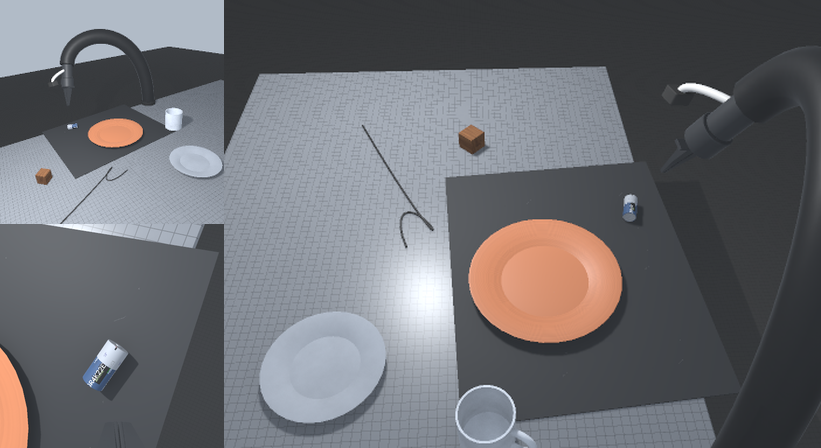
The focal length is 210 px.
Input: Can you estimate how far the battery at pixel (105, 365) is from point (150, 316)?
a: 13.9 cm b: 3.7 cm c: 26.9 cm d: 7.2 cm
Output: d
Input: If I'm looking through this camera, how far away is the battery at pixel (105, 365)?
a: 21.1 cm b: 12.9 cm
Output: a
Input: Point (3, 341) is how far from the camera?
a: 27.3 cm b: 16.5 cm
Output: a
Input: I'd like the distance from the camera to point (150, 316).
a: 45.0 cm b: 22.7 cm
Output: b
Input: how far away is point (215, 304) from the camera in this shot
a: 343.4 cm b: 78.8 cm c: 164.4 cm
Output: b
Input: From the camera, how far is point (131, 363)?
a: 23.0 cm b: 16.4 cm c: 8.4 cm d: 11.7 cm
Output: a
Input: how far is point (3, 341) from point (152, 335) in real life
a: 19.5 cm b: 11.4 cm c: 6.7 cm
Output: a
